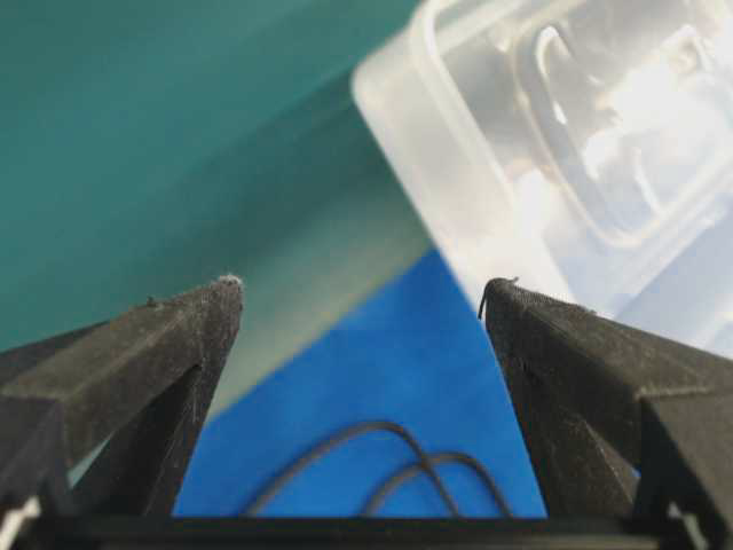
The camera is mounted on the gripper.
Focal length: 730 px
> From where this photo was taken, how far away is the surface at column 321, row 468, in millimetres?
The depth is 338 millimetres.
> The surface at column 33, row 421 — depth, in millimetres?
Depth: 89 millimetres.
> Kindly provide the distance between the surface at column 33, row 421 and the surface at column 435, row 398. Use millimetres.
Around 281 millimetres, point to point.
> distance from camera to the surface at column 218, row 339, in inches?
Depth: 5.9 inches.
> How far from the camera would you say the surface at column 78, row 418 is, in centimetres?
Maybe 9.2 centimetres.
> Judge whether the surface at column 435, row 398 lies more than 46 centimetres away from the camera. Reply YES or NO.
NO.
